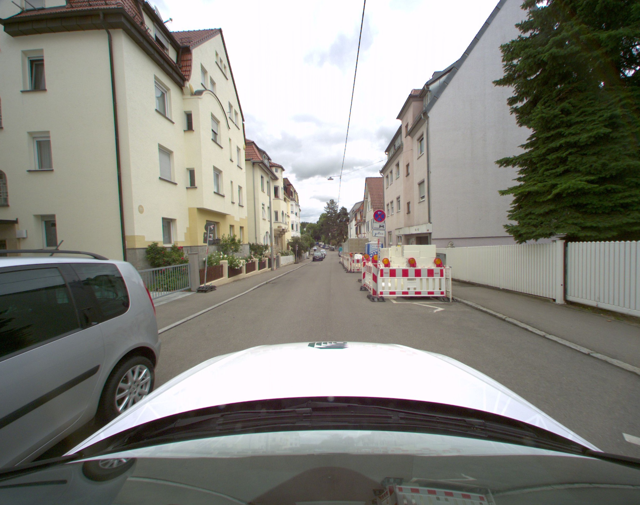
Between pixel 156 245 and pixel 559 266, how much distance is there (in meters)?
14.3

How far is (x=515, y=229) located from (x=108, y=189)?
49.0ft

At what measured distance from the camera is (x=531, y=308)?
19.6 ft

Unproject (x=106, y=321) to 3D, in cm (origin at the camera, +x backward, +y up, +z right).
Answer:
(-215, -63, -196)

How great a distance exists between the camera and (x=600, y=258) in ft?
17.7

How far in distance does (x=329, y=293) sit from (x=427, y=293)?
11.3 feet

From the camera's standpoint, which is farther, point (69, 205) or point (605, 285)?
point (69, 205)

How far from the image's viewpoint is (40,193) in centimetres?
997

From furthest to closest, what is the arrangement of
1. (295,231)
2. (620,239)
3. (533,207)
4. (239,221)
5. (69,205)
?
(295,231), (239,221), (69,205), (533,207), (620,239)

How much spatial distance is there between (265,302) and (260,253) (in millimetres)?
15035

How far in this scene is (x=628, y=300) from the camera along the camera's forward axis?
4.91m

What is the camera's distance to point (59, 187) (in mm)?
9904

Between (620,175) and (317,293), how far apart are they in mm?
8811

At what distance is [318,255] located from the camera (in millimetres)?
43044

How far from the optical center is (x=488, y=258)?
9171 mm

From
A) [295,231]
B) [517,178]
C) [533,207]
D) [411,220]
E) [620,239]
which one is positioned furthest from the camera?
[295,231]

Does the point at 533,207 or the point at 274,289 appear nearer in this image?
the point at 533,207

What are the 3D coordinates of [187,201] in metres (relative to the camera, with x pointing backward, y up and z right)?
(-13.61, 2.77, -7.78)

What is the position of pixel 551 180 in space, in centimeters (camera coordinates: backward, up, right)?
(-660, 193, 626)

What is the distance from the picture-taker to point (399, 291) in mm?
7778

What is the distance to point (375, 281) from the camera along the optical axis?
781cm

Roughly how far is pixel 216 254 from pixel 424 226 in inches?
479

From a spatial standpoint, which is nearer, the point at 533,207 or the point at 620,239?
the point at 620,239
